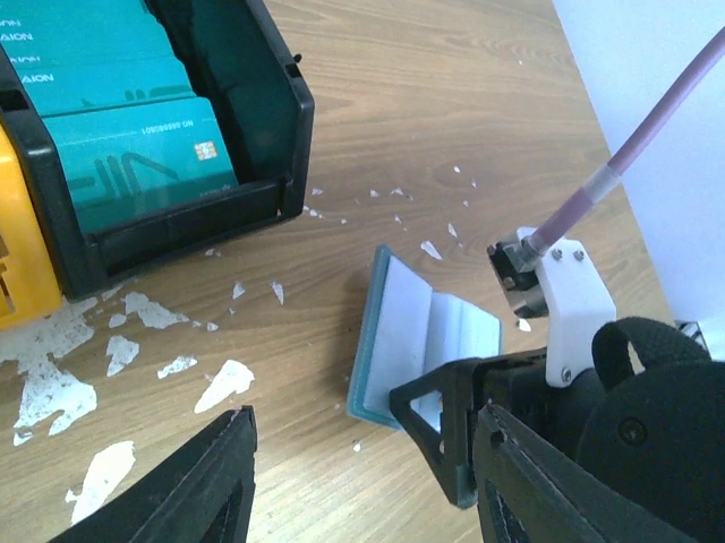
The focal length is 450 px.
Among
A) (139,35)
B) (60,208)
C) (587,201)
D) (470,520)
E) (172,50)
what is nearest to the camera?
(60,208)

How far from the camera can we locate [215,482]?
7.7 centimetres

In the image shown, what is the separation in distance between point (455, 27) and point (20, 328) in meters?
0.450

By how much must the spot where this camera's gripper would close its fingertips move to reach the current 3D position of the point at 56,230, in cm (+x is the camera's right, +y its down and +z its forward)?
(-10.6, -5.0, 5.7)

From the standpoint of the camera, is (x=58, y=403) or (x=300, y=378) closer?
(x=58, y=403)

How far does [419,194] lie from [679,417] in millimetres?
275

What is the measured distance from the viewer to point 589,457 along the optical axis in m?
0.112

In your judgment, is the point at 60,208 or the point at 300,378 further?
the point at 300,378

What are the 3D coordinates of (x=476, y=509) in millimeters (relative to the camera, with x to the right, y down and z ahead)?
(81, 164, 309)

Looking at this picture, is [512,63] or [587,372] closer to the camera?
[587,372]

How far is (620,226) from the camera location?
0.567m

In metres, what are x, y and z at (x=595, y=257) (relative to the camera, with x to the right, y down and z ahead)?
(0.268, -0.022, 0.506)

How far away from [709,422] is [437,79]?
1.242ft

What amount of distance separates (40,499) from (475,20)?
0.534 m

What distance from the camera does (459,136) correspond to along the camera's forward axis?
406mm

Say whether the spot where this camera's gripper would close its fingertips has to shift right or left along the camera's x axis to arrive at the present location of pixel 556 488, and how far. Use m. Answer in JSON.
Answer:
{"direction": "right", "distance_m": 0.026}

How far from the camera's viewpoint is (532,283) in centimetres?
20.5

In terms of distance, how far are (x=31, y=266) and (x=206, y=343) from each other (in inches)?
3.62

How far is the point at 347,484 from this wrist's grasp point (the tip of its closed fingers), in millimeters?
184

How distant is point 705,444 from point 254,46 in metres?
0.221

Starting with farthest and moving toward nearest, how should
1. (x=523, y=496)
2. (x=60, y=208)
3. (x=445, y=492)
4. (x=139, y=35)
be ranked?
(x=139, y=35), (x=445, y=492), (x=60, y=208), (x=523, y=496)

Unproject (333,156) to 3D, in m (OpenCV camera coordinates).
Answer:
(-0.019, -0.084, 0.311)

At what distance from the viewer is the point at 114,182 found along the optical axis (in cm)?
20.5

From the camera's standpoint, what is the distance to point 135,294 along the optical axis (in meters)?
0.215

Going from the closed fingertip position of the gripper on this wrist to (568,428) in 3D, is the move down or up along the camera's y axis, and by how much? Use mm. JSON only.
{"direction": "down", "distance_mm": 28}

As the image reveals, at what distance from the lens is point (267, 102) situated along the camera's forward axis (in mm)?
217

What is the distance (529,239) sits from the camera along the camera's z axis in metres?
0.203
